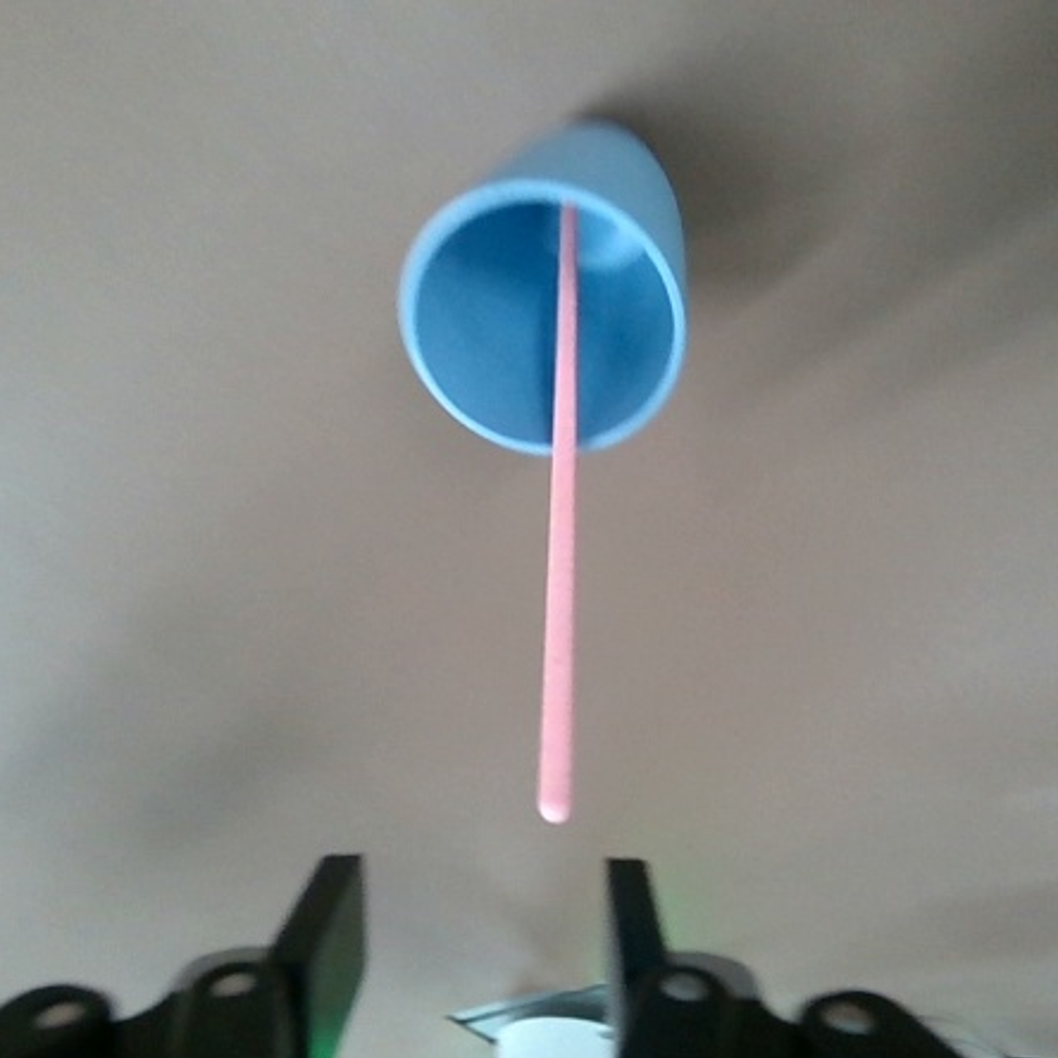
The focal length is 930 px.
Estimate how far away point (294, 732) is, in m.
0.572
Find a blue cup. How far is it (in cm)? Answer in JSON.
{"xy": [482, 263], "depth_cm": 30.5}
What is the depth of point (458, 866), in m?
0.642
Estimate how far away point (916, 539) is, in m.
0.402
